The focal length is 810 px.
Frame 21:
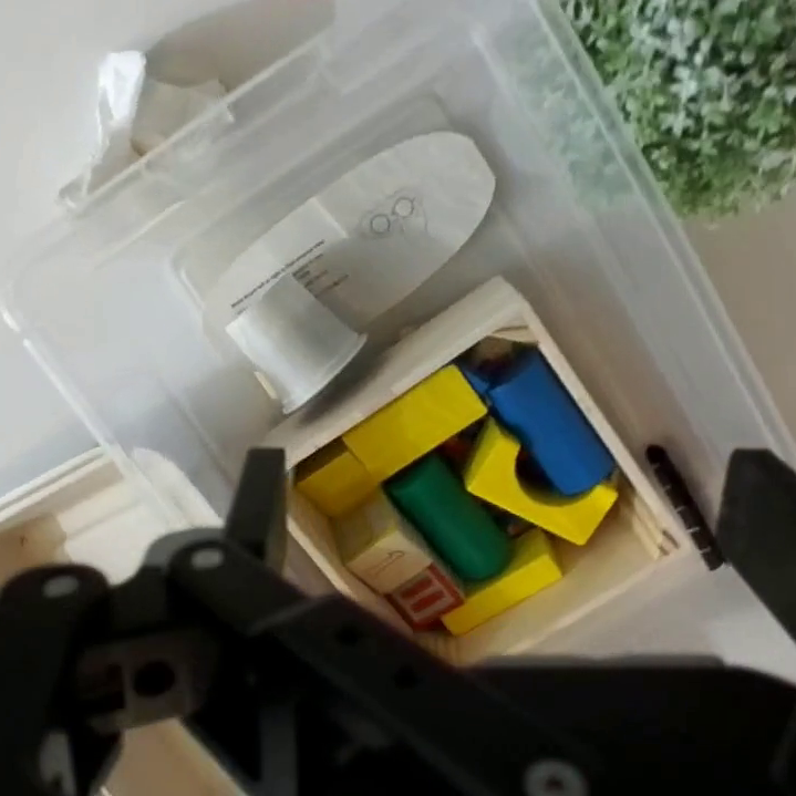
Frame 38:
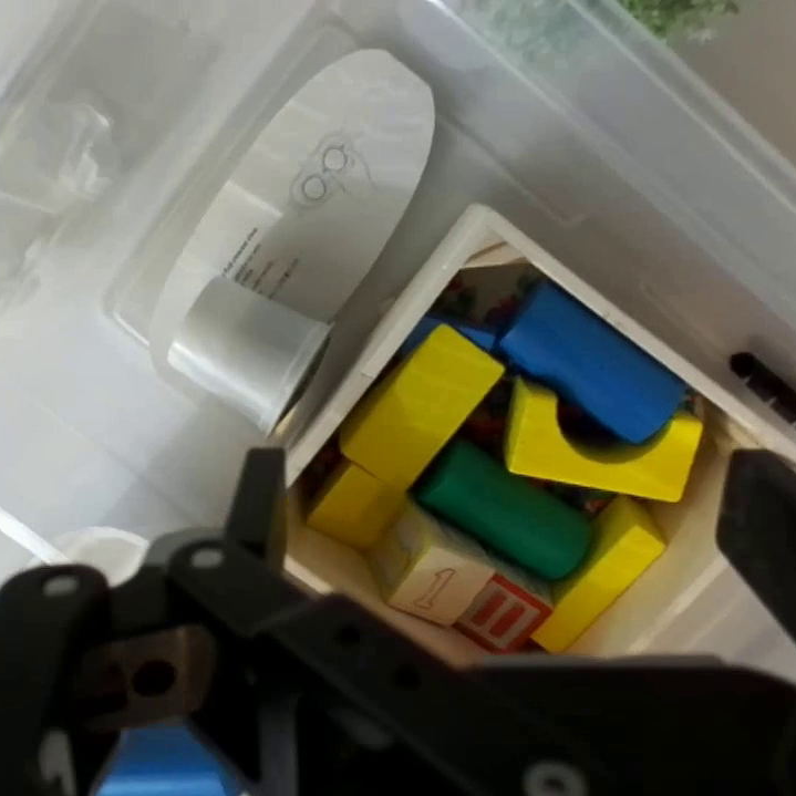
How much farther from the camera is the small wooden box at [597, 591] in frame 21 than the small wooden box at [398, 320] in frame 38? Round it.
4in.

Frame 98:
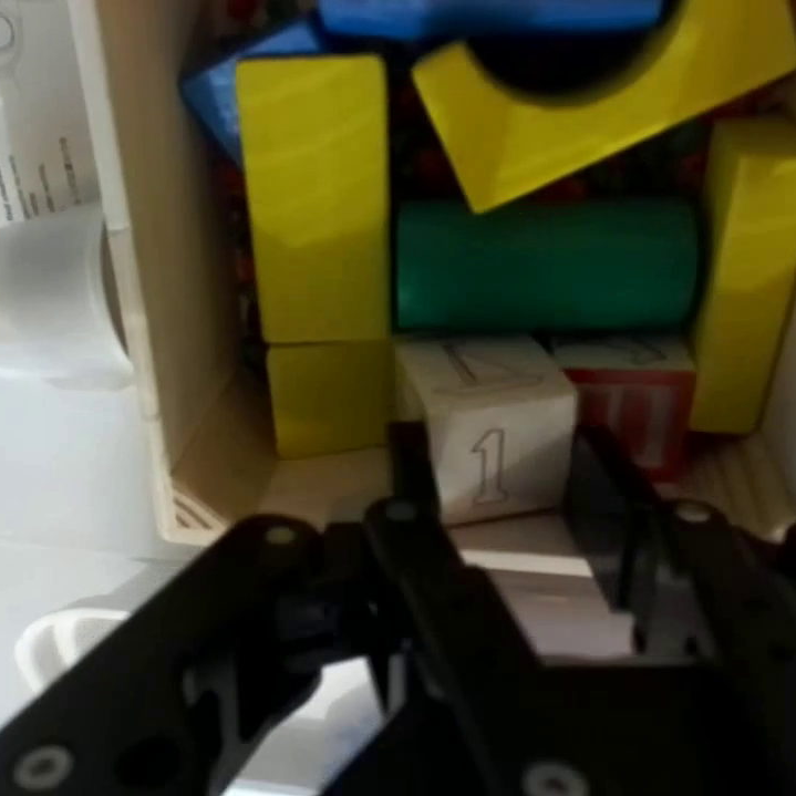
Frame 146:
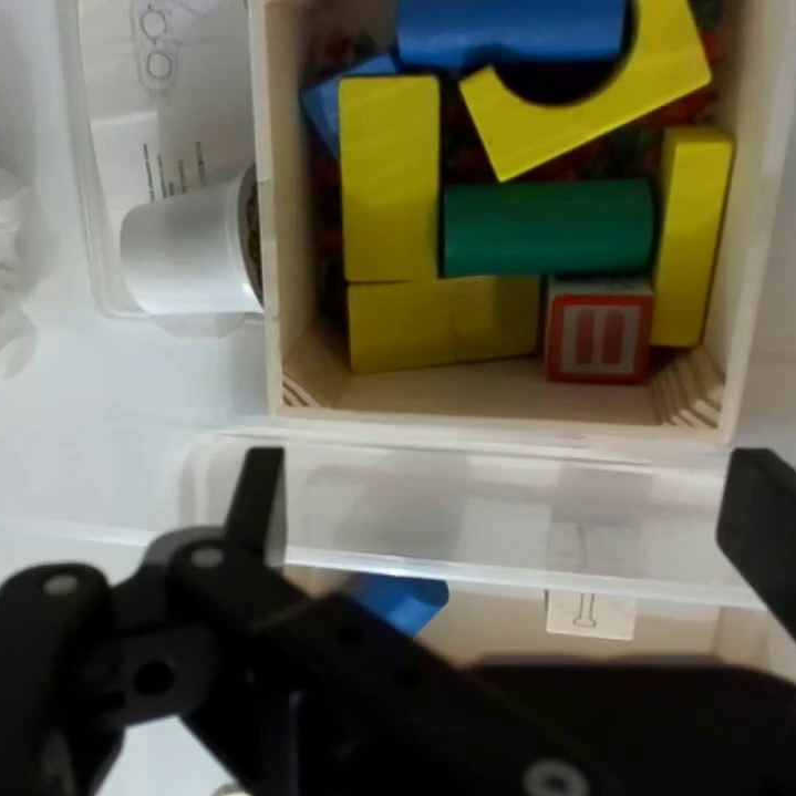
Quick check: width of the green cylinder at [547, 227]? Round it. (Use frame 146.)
1in.

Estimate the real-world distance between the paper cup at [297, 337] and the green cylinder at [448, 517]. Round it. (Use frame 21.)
4in.

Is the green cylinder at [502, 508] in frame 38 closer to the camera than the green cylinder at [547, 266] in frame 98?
No.

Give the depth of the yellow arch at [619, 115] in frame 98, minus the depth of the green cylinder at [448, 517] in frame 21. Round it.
-9in.

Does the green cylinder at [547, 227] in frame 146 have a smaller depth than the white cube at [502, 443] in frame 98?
No.

